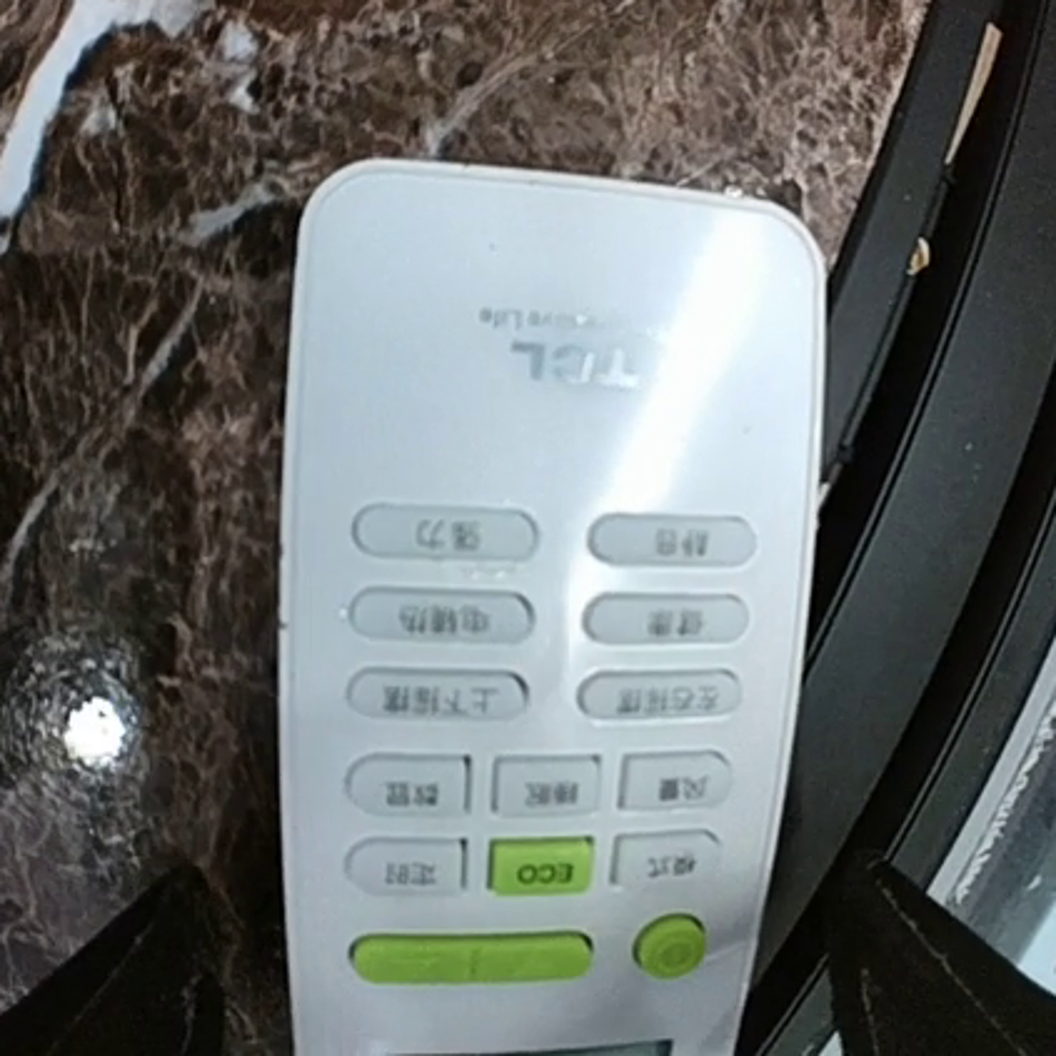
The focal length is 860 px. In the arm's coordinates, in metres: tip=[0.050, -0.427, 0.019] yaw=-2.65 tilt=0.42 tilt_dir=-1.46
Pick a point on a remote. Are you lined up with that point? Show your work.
Remote: pixel (555, 393)
Where the gripper would land: (528, 915)
Offset right in the image ≈ 0.002 m
Offset up in the image ≈ 0.060 m
Image right, in the arm's axes = (cos(yaw), sin(yaw)) = (cos(-2.65), sin(-2.65)) = (-0.882, -0.472)
Image up, in the arm's axes = (-sin(yaw), cos(yaw)) = (0.472, -0.882)
Move = offset right × image right + offset up × image up = 0.002 × (-0.882, -0.472) + 0.060 × (0.472, -0.882) = (0.027, -0.054) m
New position = tip + move = (0.050, -0.427) + (0.027, -0.054) = (0.077, -0.481) m
Distance to move = √(0.027² + (-0.054)²) = 0.060 m
Lined up (within 0.02 m)? 0.060 ≥ 0.02, so no
